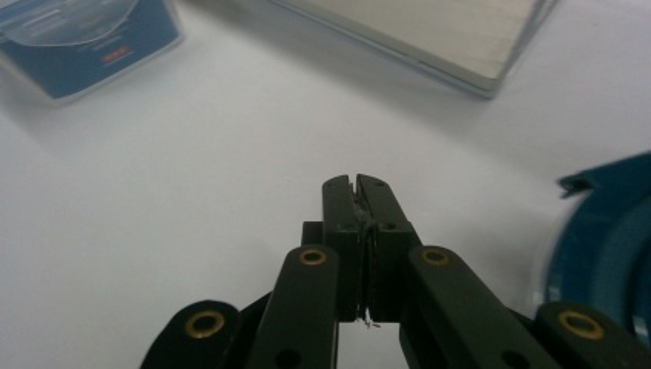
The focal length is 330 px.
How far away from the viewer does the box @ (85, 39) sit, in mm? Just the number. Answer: 217
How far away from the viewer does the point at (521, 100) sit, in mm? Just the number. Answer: 216
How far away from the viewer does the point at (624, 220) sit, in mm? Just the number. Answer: 103
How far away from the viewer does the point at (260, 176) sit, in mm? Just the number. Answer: 200
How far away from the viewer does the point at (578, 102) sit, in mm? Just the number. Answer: 213
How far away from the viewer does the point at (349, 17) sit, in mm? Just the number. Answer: 244
